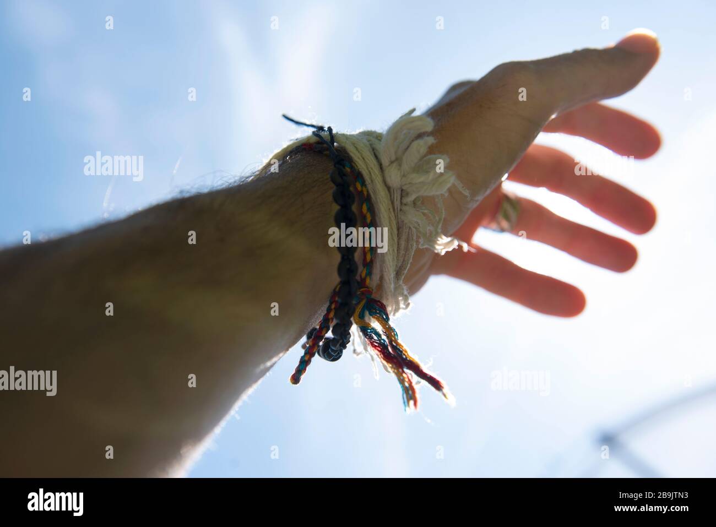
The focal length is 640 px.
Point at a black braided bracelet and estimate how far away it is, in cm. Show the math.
Position in the image: (346, 252)
Opposite edges: (331, 128), (341, 355)
Size in pixels = √((341 − 331)² + (355 − 128)²) = 227 px
Real size ≈ 7.3 cm
Depth = focal length × real size ÷ size in pixels = 640 × 7.3 ÷ 227 = 20.6 cm
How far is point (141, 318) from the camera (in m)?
0.158
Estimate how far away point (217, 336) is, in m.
0.167
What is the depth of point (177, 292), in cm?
16.4
